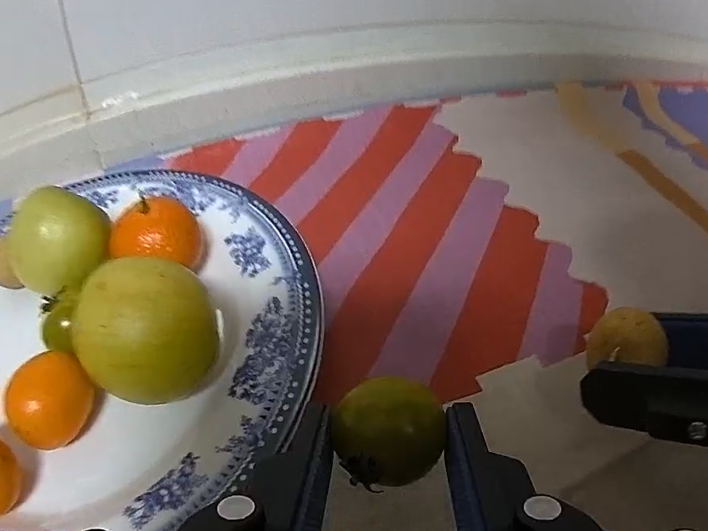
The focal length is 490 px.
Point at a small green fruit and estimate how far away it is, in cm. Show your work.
Pixel: (389, 429)
Endpoints: (385, 378), (391, 487)
Size in the image = sqrt((391 - 385)^2 + (487 - 378)^2) = 109 px
Physical size ≈ 2.7 cm
Distance from the camera = focal length * physical size / size in the image = 490 * 2.7 / 109 = 12.1 cm
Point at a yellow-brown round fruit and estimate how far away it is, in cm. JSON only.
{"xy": [625, 337], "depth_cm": 12.9}
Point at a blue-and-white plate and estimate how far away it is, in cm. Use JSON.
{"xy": [274, 356], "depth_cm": 16.0}
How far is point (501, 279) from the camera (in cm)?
20.6
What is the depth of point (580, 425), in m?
0.16
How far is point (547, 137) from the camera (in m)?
0.29
